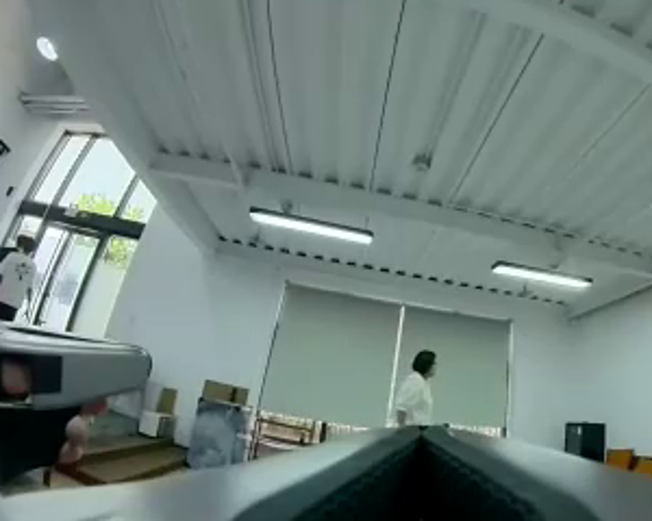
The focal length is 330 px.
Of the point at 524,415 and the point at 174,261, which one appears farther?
the point at 174,261

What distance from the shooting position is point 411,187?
8.652 ft

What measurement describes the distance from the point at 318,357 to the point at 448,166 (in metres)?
3.097

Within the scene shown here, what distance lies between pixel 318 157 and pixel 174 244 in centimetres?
326.3

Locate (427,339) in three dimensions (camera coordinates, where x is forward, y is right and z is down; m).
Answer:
(4.433, 1.400, 1.145)

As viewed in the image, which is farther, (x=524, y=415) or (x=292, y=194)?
(x=524, y=415)

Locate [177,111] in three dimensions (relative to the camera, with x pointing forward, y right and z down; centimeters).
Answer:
(250.0, -120.6, -113.9)

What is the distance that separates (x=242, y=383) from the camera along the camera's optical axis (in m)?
4.237

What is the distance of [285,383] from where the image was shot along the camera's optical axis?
429.1 centimetres

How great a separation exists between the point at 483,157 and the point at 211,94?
6.460 feet

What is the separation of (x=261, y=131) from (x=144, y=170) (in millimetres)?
1319

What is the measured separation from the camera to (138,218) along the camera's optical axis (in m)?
5.533

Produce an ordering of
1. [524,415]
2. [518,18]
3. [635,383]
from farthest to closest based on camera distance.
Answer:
[524,415] → [635,383] → [518,18]

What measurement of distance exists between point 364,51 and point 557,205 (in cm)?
196.4

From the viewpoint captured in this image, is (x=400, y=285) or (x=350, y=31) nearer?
(x=350, y=31)

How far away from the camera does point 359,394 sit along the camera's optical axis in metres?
4.215

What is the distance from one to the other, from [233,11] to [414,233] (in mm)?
2490

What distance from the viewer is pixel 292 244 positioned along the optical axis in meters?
4.295

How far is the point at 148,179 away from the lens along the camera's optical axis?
3.131m

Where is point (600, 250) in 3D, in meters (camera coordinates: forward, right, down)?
(2.520, 2.709, -0.114)

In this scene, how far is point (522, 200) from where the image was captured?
236.1 cm

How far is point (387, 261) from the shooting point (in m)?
4.145

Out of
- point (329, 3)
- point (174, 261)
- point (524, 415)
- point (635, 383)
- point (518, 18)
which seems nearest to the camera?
point (518, 18)
